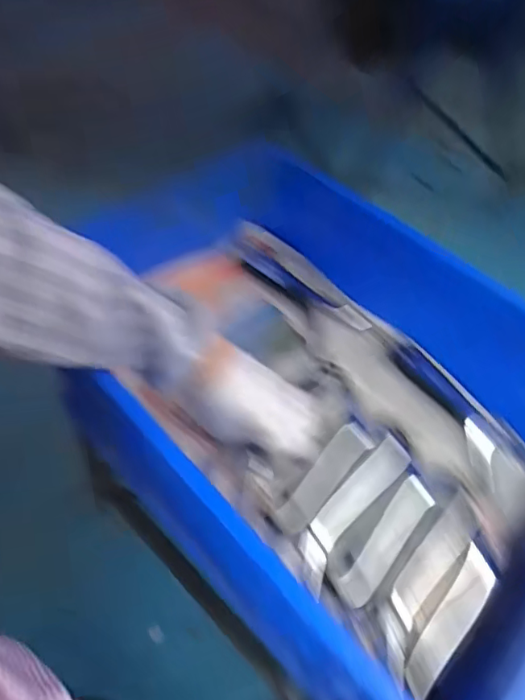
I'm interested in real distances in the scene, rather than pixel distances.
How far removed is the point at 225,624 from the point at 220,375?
2.438 feet

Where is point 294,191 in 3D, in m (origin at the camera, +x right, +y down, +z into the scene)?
(0.039, -0.195, 0.679)

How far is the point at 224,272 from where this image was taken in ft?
2.335

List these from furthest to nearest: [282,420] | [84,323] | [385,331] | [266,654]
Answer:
[266,654] > [385,331] > [282,420] > [84,323]

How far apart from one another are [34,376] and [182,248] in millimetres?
264

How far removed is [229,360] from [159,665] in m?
0.803

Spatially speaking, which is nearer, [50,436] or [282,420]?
[282,420]

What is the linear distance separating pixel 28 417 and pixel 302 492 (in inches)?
19.48

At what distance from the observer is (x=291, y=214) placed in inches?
27.77

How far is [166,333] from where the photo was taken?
1.410 ft

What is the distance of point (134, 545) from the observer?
3.389 ft

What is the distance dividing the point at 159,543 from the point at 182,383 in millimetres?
672

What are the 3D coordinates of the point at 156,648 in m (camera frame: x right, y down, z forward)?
(-0.195, 0.550, 1.015)

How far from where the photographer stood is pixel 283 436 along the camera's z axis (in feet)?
1.616

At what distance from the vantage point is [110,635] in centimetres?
102.3

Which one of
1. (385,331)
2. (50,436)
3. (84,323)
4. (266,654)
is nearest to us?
(84,323)

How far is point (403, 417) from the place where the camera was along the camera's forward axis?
0.614 meters

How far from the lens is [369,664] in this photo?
33.2 centimetres

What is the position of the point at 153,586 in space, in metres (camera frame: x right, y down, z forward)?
(-0.204, 0.442, 1.034)

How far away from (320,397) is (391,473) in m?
0.101

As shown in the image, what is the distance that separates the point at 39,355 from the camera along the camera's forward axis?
1.288ft

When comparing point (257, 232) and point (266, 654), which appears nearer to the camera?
point (257, 232)

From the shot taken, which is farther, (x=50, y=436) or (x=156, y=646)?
(x=156, y=646)
